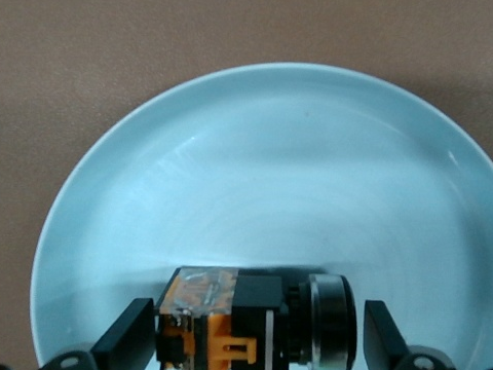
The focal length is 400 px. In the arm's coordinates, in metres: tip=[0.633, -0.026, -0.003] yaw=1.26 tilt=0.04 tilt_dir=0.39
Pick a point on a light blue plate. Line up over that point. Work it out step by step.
Light blue plate: at (263, 164)
Spot straight below the gripper: (258, 325)
Offset right in the image ≈ 0.005 m
Offset up in the image ≈ 0.068 m
Image right, in the arm's axes = (cos(yaw), sin(yaw)) = (cos(1.26), sin(1.26)) = (0.306, 0.952)
Image up, in the arm's axes = (-sin(yaw), cos(yaw)) = (-0.952, 0.306)
Move = offset right · image right + offset up · image up = 0.005 · (0.306, 0.952) + 0.068 · (-0.952, 0.306) = (-0.063, 0.026) m
Target = tip + move = (0.633, -0.026) + (-0.063, 0.026) = (0.570, 0.000) m
Distance to move = √((-0.063)² + 0.026²) = 0.068 m
Already lined up (within 0.02 m)? 0.068 ≥ 0.02, so no
